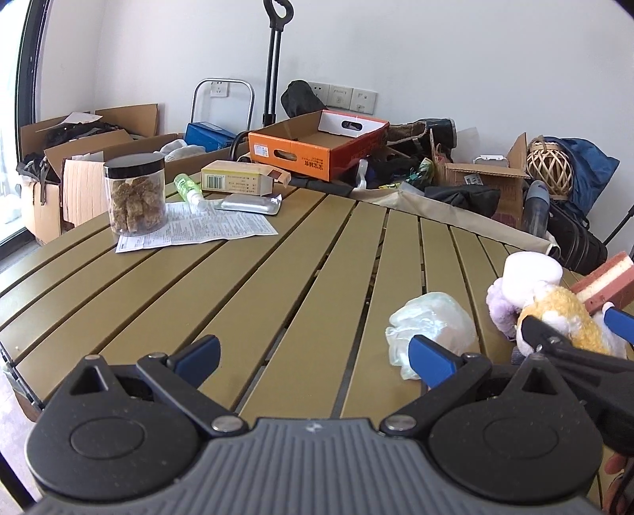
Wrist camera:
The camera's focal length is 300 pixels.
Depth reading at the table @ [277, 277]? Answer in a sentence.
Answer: The range from the camera to the table @ [277, 277] is 0.301 meters.
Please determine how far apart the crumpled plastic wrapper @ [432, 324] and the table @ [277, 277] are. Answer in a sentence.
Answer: The crumpled plastic wrapper @ [432, 324] and the table @ [277, 277] sit about 0.170 meters from each other.
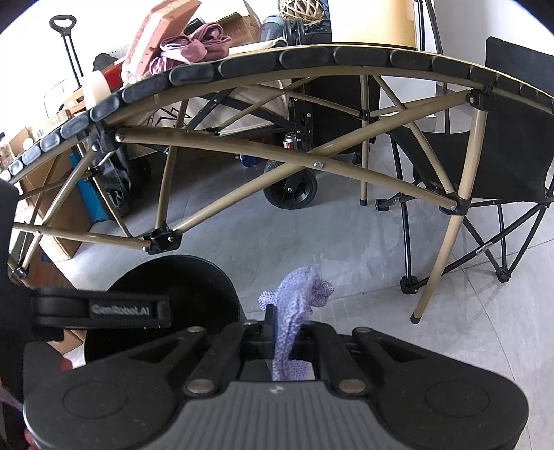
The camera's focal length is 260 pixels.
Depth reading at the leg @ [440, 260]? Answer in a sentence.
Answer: The range from the camera to the leg @ [440, 260] is 0.360 meters.
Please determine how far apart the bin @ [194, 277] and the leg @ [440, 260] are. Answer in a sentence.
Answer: The bin @ [194, 277] and the leg @ [440, 260] sit about 0.386 meters from each other.
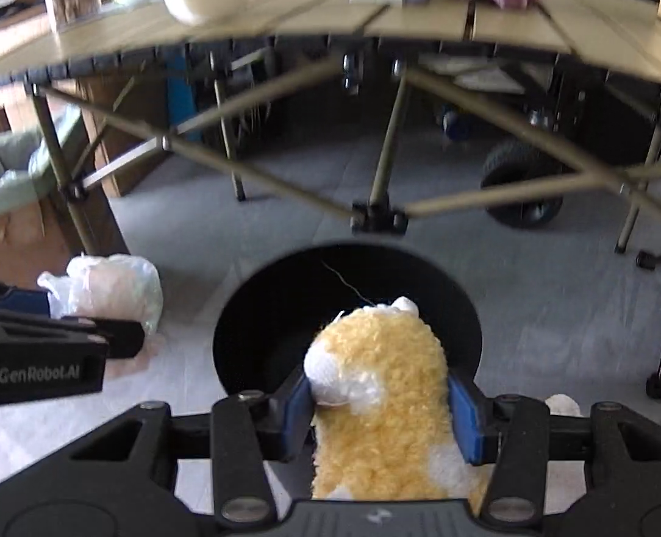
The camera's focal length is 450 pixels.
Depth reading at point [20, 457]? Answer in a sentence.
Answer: The range from the camera to point [20, 457] is 0.565 meters.
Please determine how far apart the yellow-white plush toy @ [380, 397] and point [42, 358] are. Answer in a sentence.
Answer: The yellow-white plush toy @ [380, 397] and point [42, 358] sit about 0.103 meters from each other.
